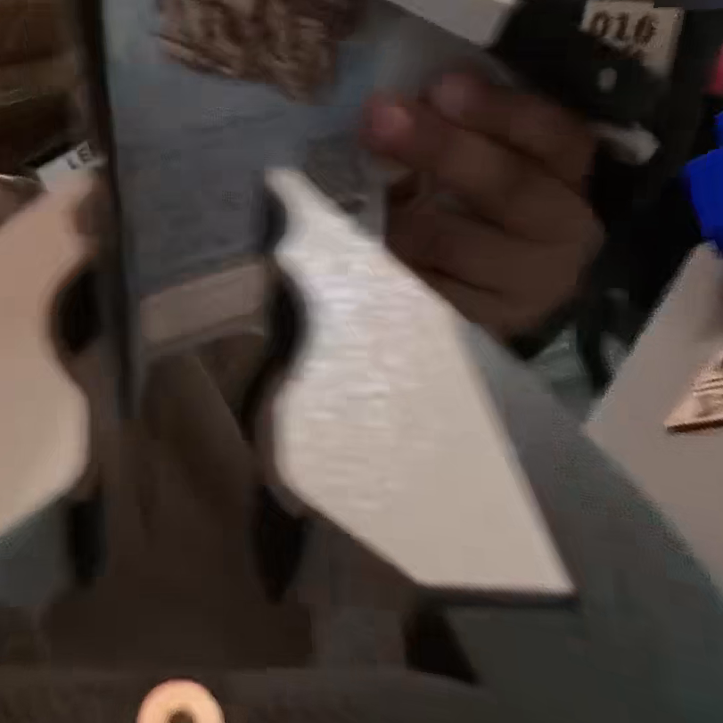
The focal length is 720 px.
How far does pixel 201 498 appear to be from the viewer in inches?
14.11

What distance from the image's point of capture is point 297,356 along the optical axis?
0.10 metres

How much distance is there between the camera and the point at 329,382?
0.09m

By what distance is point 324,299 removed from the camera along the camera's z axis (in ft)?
0.32

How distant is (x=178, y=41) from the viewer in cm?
15.5

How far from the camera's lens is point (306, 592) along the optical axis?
0.268 ft

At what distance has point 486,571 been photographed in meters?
0.07

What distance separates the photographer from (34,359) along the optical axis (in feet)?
0.26
